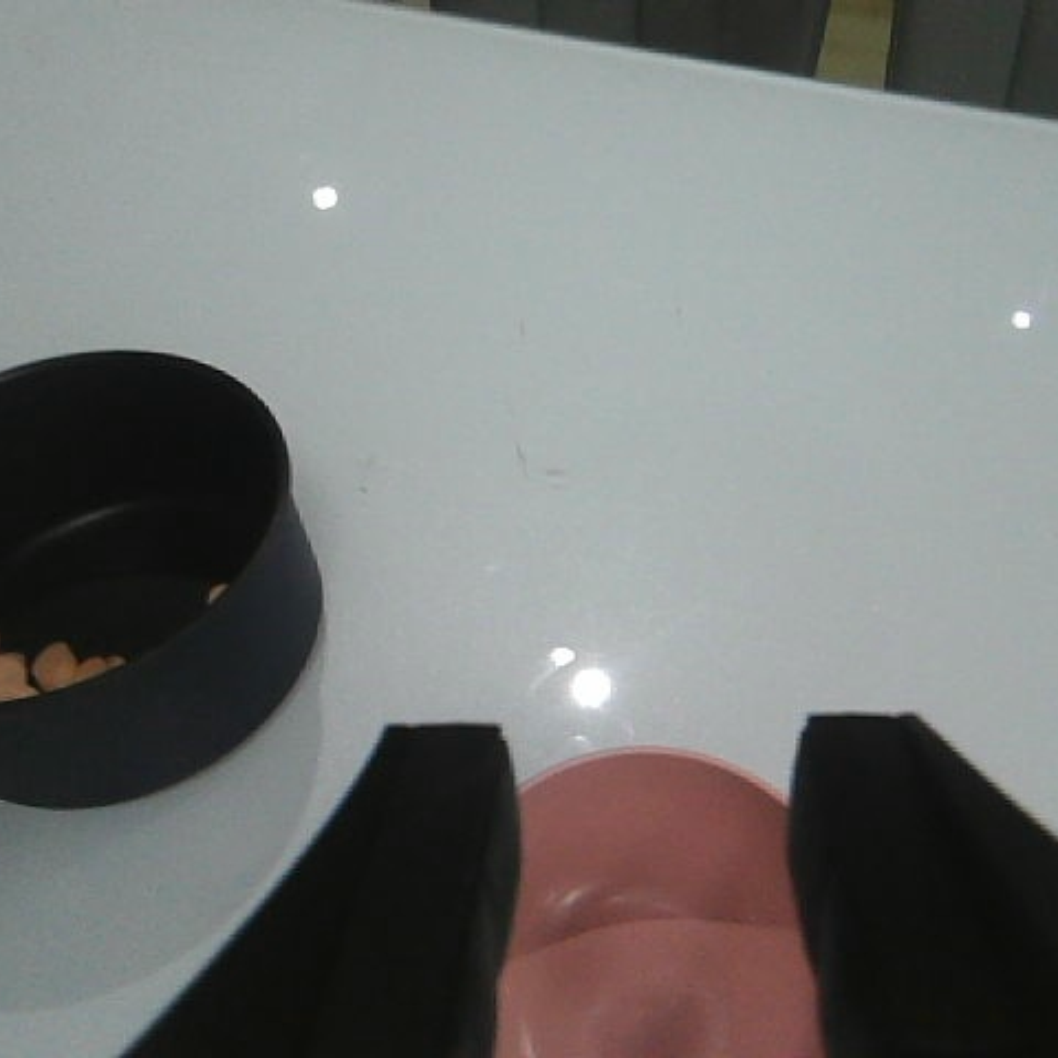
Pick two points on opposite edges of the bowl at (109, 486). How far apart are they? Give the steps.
Actual size ≈ 18.0 cm
Opposite edges: (125, 351), (125, 799)
Apparent size = 799 - 351 = 448 px
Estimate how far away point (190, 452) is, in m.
0.487
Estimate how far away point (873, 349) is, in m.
0.588
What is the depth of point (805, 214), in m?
0.671
